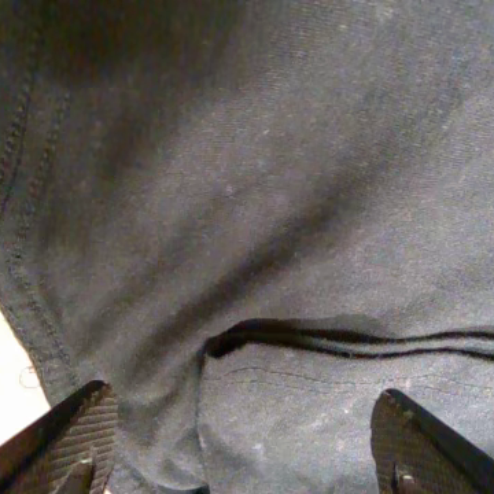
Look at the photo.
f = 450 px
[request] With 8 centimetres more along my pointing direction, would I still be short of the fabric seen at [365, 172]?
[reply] no
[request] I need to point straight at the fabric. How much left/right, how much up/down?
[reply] That's 3.0 centimetres right and 4.0 centimetres up.
